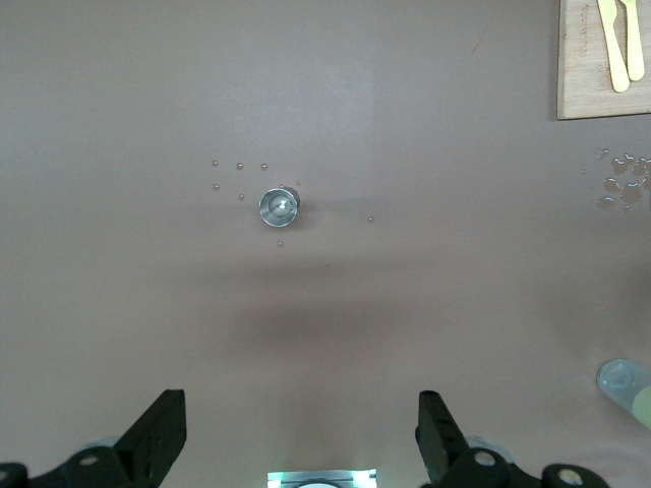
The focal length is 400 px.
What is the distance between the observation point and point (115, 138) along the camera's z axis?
23.02 inches

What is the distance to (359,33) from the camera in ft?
1.857

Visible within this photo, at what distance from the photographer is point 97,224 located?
608 mm

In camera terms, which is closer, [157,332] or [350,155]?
[350,155]

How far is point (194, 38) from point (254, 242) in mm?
309

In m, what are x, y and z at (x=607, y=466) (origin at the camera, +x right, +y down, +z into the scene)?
(0.512, 0.401, 0.719)

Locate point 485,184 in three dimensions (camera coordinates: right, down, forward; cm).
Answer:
(24.4, -10.0, 61.3)

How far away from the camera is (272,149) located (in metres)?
0.595

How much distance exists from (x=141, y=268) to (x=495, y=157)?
1.910ft

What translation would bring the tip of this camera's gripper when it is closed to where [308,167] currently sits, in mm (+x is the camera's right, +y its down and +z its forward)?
(-21, -186, 437)

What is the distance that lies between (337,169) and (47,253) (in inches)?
18.66

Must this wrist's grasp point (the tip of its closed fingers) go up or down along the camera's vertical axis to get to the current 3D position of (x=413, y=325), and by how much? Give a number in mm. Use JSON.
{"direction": "down", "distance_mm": 67}

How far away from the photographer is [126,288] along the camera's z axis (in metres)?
0.629

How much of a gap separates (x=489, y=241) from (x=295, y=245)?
31.2 cm

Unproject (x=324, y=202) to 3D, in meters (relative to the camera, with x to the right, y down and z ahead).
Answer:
(-0.007, -0.071, 0.613)

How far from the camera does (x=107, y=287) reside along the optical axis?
0.628m

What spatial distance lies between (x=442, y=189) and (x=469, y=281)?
0.516 ft

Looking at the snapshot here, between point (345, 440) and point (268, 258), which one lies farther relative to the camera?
point (345, 440)

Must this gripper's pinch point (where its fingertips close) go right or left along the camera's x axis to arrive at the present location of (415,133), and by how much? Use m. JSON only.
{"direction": "right", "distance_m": 0.141}

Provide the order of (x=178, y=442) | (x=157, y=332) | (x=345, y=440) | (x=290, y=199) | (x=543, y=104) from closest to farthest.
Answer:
(x=178, y=442) < (x=290, y=199) < (x=543, y=104) < (x=157, y=332) < (x=345, y=440)

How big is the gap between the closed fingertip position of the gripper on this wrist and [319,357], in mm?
512

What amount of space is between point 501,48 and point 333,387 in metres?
0.596

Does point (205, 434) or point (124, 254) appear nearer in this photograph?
point (124, 254)

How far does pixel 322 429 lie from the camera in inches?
27.07

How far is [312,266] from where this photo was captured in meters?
0.631

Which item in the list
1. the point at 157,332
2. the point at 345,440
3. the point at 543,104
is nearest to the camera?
the point at 543,104

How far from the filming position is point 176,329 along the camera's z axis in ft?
2.115
